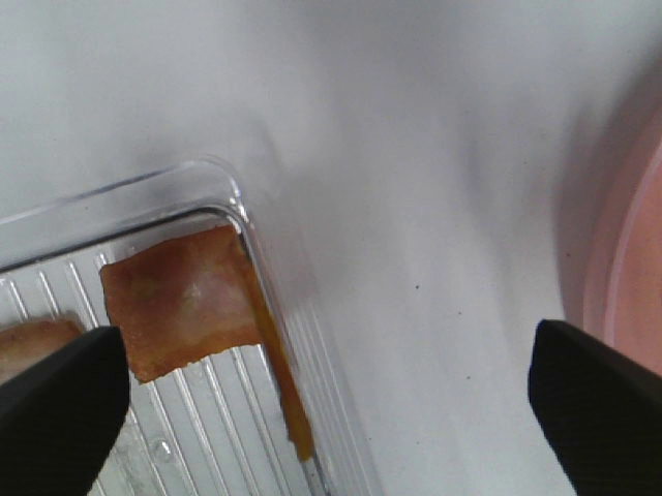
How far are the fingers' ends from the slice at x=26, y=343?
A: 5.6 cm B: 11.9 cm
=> B
